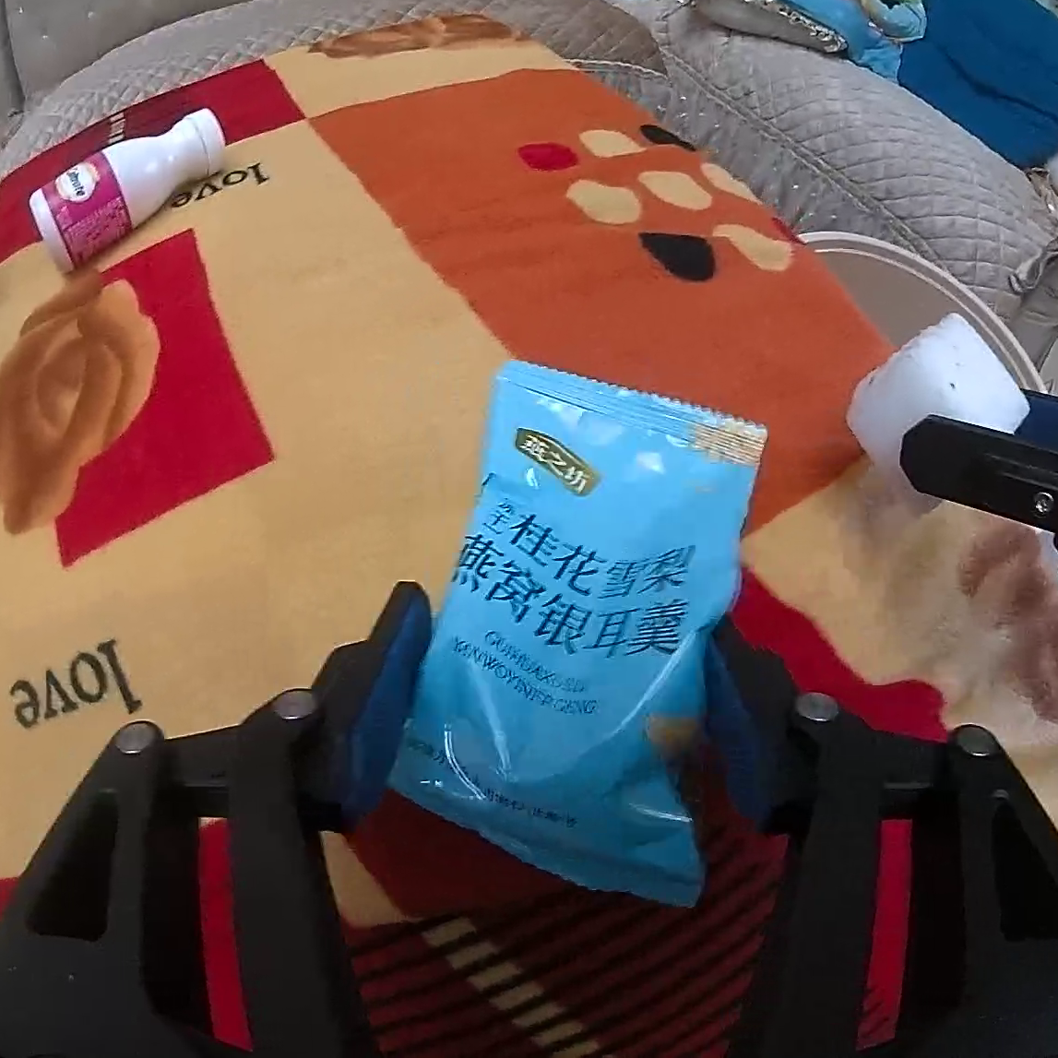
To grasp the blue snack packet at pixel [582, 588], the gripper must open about 2.0in.
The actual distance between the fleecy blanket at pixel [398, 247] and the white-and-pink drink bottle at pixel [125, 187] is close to 6.0in.
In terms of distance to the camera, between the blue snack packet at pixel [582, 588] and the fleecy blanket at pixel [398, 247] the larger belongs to the fleecy blanket.
